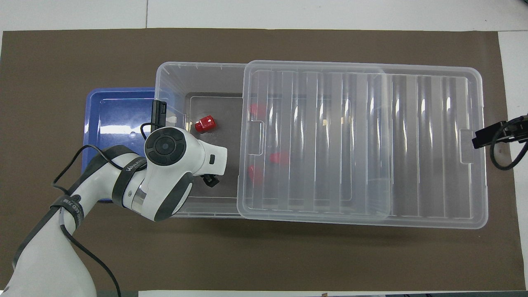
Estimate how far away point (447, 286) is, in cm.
81.2
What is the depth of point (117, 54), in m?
0.888
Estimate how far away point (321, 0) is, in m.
0.916
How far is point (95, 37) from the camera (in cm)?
90.4
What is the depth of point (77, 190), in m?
0.464
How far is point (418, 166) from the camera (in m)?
0.673
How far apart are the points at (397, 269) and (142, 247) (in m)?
0.737
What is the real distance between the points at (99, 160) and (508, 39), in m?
1.194
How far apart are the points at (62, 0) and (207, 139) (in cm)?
67.3
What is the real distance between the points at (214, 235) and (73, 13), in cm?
84.5
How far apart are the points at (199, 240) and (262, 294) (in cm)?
23.9
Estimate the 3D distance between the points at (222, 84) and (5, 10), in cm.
75.3
